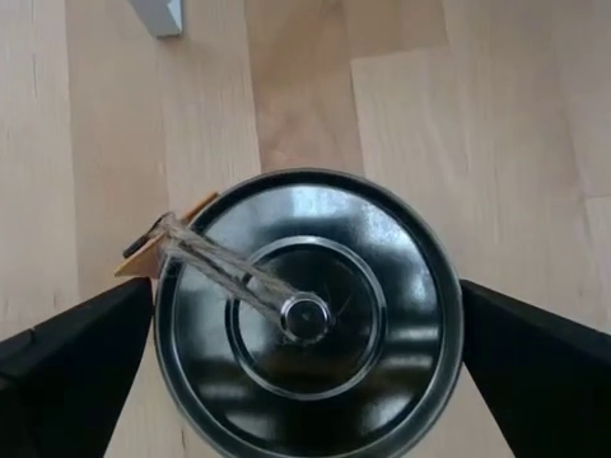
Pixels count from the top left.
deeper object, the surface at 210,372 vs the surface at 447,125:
the surface at 447,125
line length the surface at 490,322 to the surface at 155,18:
18.2 cm
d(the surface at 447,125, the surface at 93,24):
18.1 cm
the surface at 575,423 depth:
7.3 cm
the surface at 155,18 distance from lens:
18.2 cm
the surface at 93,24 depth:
19.9 cm
